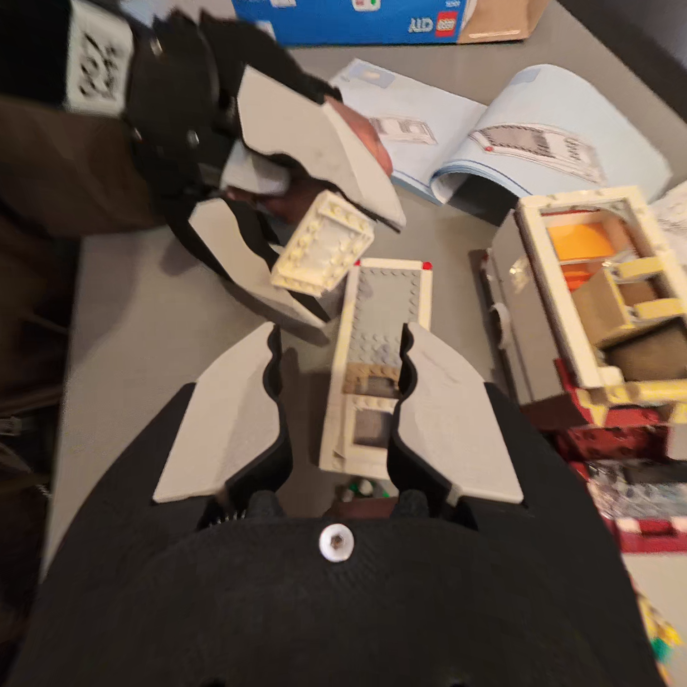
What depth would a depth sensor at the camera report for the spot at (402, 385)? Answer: approximately 0.110 m
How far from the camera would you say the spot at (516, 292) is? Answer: approximately 0.178 m
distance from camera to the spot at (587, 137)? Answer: approximately 0.224 m
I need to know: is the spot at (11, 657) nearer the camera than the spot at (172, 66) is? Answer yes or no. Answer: no
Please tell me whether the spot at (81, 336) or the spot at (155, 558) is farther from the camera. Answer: the spot at (81, 336)
